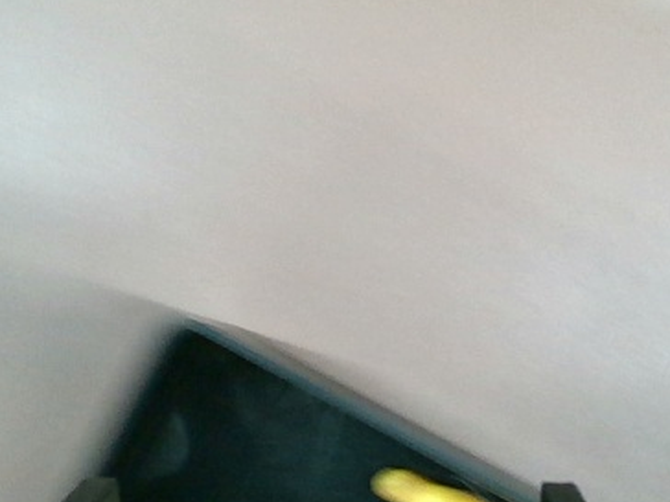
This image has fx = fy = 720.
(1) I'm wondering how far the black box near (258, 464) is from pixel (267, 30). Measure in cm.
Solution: 24.2 cm.
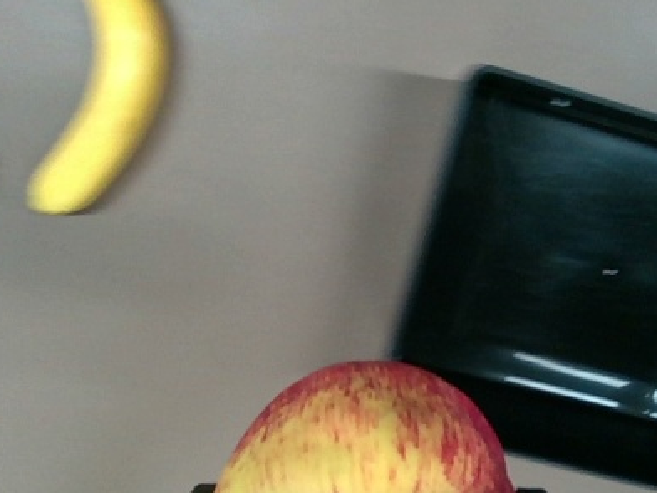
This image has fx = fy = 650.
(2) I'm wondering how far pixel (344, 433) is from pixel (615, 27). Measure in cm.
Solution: 42.0 cm.
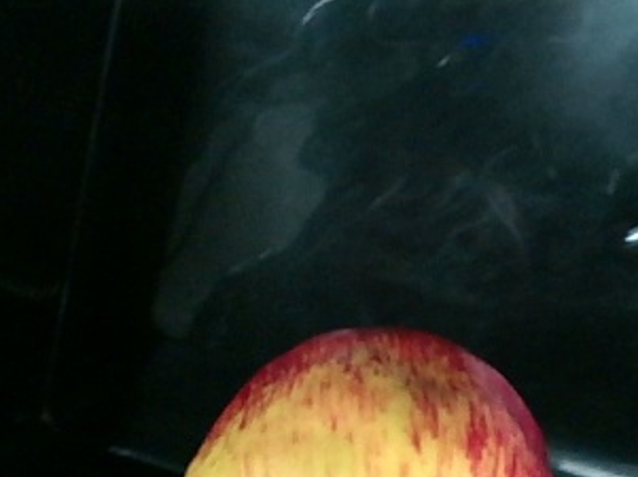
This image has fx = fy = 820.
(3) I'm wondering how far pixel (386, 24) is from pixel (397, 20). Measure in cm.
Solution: 0.3 cm.
